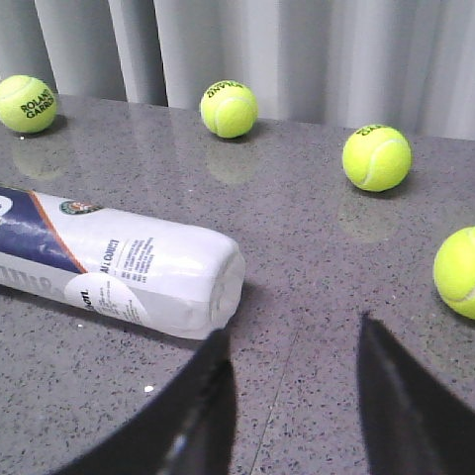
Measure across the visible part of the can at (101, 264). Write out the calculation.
Actual size ≈ 6.8 cm
Endpoints: (92, 310), (114, 209)
Apparent size = √((114 - 92)² + (310 - 209)²) = 103 px
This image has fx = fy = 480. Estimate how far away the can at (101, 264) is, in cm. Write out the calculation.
Depth = focal length · actual size / apparent size = 480 · 6.8 / 103 = 31.7 cm
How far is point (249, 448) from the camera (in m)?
0.267
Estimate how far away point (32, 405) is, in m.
0.290
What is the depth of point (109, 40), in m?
0.683
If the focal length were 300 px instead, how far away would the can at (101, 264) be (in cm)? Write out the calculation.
Depth = focal length · actual size / apparent size = 300 · 6.8 / 103 = 19.8 cm
